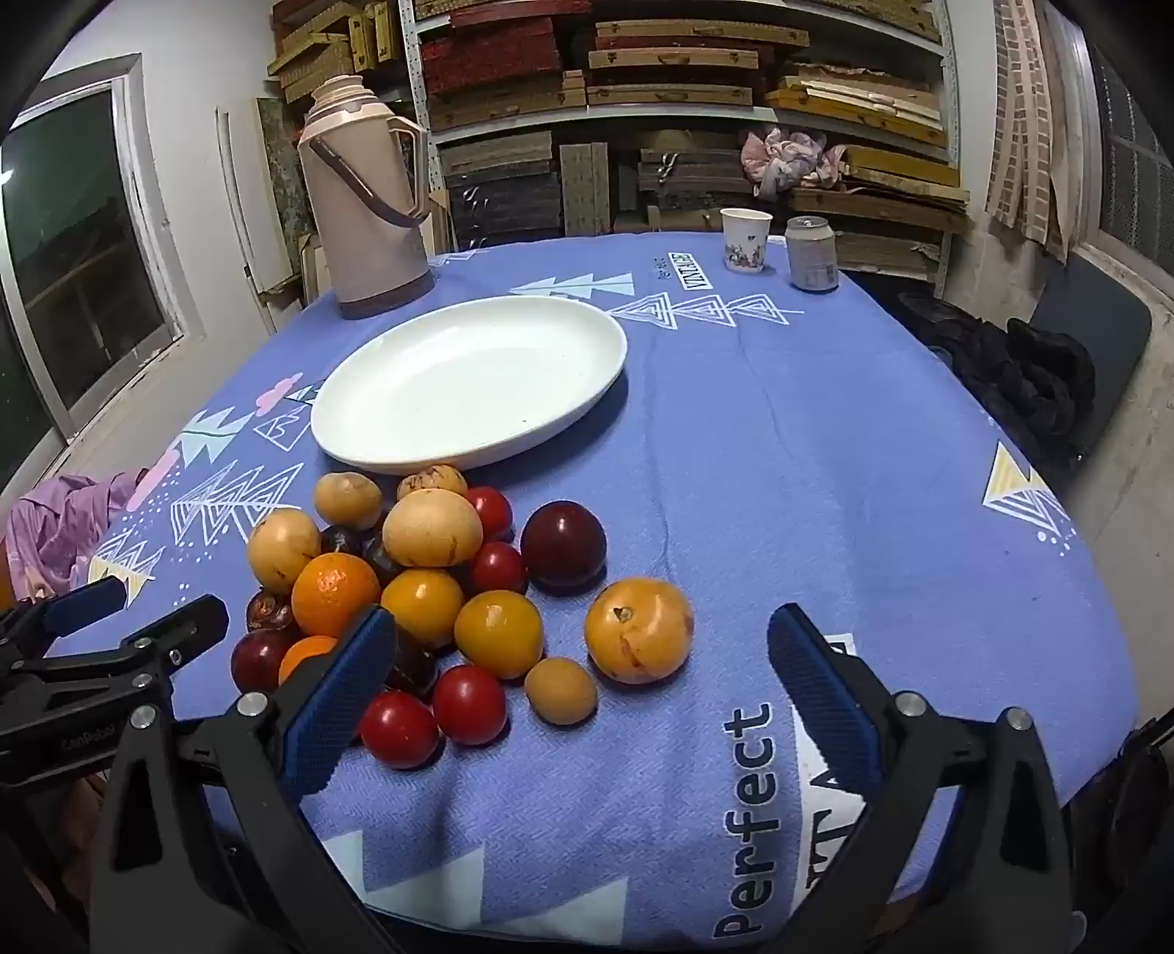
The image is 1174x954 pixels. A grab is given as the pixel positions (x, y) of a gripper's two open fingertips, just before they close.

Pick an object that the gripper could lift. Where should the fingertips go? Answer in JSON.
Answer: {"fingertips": [[561, 644], [715, 643]]}

